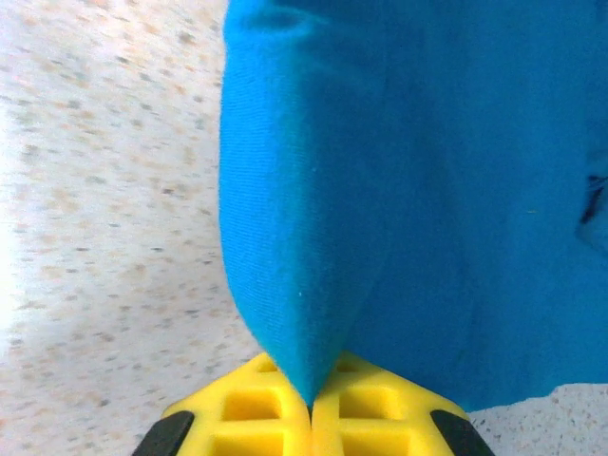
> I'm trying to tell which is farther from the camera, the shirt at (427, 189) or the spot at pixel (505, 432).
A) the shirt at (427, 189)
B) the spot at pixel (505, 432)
B) the spot at pixel (505, 432)
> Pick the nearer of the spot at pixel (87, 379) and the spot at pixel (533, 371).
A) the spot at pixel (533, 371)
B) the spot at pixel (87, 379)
B) the spot at pixel (87, 379)
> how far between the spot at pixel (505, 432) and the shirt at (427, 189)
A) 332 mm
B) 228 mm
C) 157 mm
C) 157 mm
